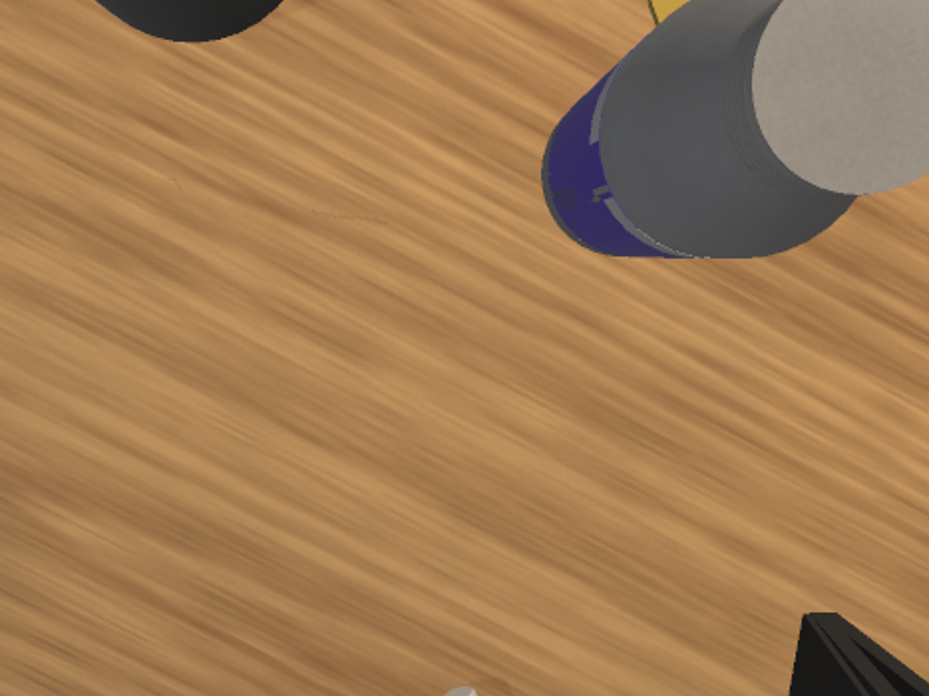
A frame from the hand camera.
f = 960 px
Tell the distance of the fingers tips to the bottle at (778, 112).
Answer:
It's 8.7 cm.
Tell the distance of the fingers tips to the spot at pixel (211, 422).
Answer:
It's 19.4 cm.
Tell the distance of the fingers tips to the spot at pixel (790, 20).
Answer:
It's 9.6 cm.
